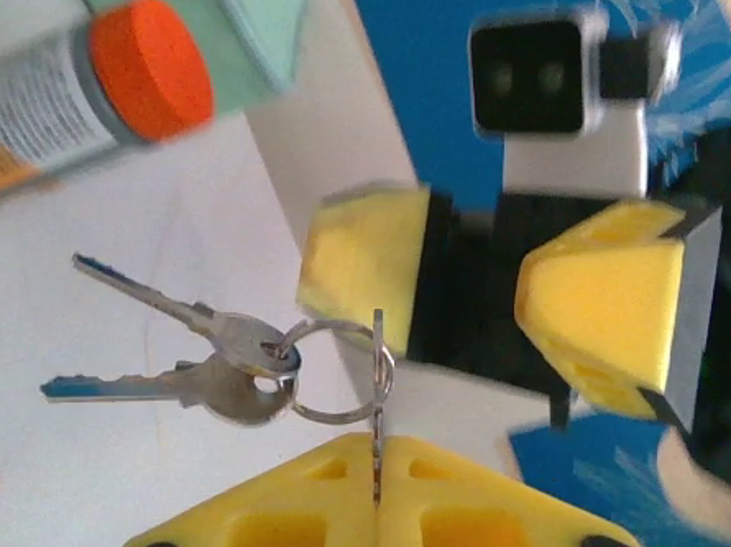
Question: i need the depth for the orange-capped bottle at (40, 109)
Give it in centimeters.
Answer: around 21.5 centimeters

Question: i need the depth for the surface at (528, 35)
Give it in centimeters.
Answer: around 20.8 centimeters

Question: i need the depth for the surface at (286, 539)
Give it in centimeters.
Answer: around 7.5 centimeters

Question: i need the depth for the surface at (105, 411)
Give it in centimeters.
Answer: around 30.8 centimeters

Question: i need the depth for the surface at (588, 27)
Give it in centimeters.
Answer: around 19.8 centimeters

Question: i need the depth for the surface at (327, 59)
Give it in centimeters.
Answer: around 63.9 centimeters

